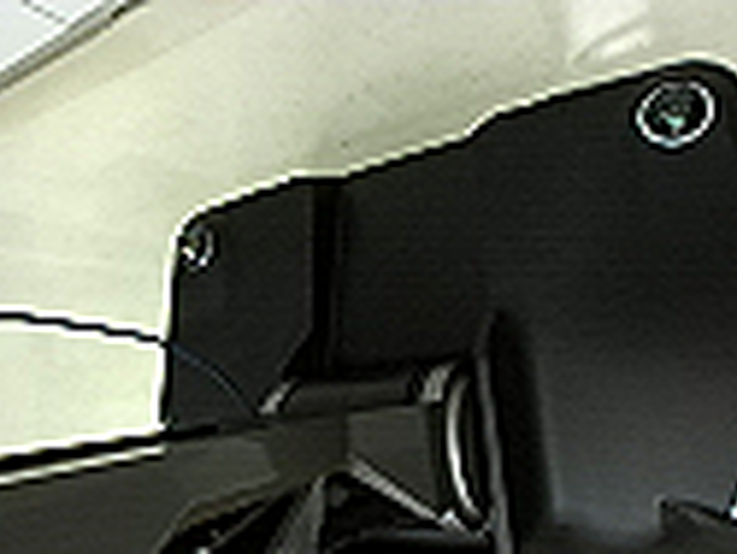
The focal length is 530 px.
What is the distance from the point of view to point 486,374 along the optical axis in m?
0.401

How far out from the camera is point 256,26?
3.420 feet

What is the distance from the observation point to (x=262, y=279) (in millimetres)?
616

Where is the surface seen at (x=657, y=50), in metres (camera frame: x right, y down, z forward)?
(0.376, -0.297, 0.662)

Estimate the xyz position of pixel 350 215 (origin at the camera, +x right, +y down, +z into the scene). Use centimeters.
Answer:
(-1.9, -7.3, 62.4)

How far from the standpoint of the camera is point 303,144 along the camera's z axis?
94.2cm

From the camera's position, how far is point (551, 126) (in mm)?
459

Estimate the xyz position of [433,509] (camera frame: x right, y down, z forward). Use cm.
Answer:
(4.4, 15.8, 35.7)

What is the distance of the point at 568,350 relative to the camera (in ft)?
1.345

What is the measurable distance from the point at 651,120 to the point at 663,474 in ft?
0.899

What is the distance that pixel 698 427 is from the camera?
1.184ft

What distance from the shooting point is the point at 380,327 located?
21.62 inches

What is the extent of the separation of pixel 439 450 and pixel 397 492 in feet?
0.142

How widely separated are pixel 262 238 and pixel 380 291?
16.3 cm

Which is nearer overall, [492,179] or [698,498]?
[698,498]

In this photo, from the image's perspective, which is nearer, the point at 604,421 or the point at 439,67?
the point at 604,421

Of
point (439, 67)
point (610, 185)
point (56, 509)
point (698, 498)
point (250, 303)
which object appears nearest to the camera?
point (56, 509)

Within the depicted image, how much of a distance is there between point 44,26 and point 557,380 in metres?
1.318

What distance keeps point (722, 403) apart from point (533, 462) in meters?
0.141

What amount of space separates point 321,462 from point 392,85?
2.311 feet

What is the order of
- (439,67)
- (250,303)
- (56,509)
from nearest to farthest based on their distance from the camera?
(56,509), (250,303), (439,67)

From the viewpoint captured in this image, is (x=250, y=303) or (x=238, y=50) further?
(x=238, y=50)

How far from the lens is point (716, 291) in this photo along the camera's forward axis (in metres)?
0.376
